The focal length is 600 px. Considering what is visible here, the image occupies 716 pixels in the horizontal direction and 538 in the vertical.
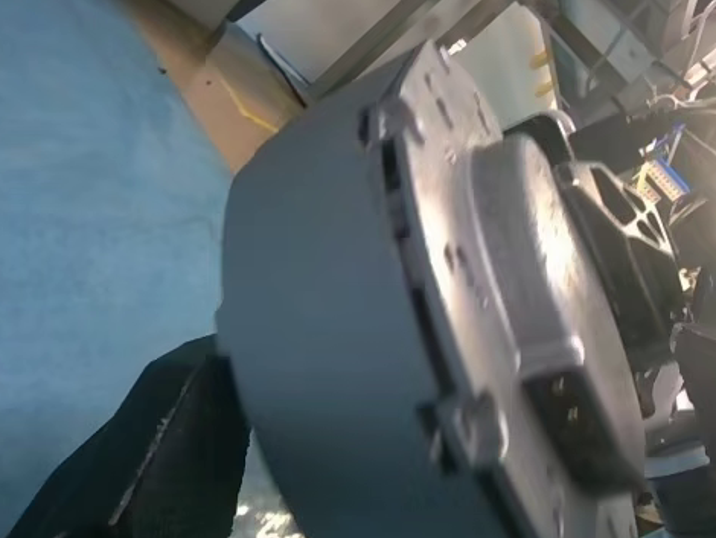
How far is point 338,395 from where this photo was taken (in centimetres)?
6.8

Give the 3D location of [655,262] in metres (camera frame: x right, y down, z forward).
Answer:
(0.066, -0.001, 0.128)

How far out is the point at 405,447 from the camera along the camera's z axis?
6.5cm

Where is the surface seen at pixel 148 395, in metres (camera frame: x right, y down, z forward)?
(-0.025, 0.015, 0.073)

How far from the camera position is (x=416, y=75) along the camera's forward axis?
8.3 cm

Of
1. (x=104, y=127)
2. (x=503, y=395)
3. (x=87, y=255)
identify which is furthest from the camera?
(x=104, y=127)

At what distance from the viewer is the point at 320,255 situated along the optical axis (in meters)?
0.071

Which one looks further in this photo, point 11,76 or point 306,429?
point 11,76

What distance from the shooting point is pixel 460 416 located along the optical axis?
0.060 m

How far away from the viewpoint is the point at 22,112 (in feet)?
0.920

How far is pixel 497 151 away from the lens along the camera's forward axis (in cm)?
8.6

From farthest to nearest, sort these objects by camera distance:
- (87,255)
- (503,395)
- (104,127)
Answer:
(104,127) > (87,255) > (503,395)

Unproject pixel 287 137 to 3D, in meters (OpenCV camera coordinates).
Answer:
(-0.010, -0.018, 0.085)

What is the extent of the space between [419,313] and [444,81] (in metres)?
0.046

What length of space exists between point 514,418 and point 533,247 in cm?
2.2

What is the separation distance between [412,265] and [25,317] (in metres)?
0.173

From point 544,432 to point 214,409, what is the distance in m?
0.042

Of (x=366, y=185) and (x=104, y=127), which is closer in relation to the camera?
(x=366, y=185)

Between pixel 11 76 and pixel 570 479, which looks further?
pixel 11 76

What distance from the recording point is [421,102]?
0.079 m

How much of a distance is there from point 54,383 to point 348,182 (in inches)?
5.98

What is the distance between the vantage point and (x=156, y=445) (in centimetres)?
6.6
